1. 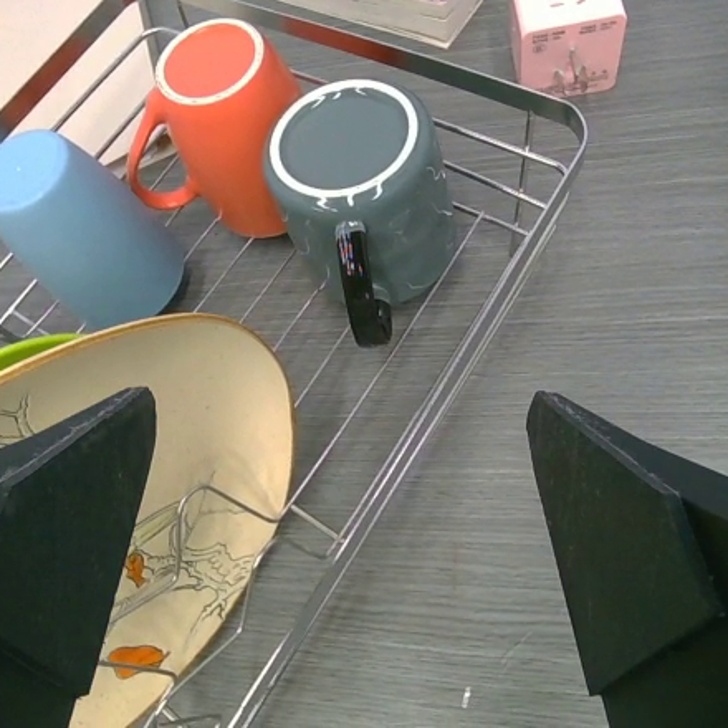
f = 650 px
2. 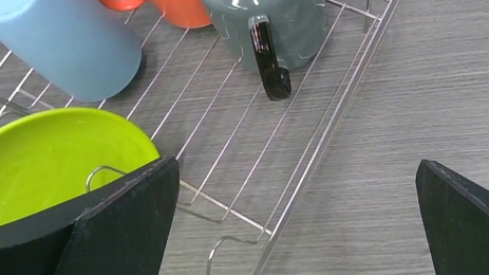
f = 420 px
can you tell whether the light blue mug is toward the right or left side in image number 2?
left
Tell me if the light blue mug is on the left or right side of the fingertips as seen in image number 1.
left
